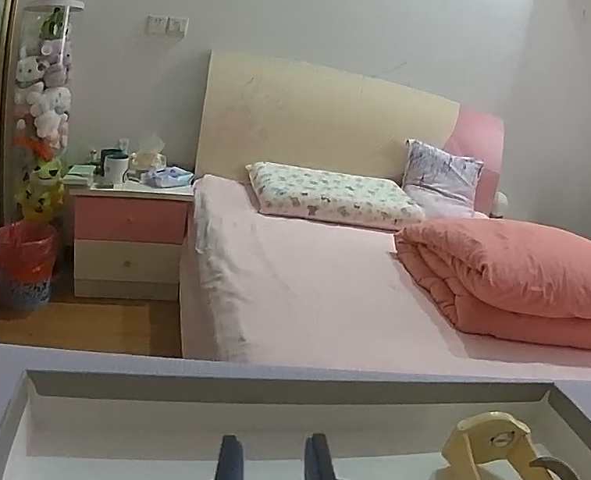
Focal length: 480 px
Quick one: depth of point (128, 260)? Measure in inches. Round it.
70in.

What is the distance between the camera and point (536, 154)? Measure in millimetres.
That's 2438mm.

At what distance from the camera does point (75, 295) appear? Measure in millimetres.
It's about 1774mm away.

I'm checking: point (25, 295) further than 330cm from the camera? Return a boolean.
false

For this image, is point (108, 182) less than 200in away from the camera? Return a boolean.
true

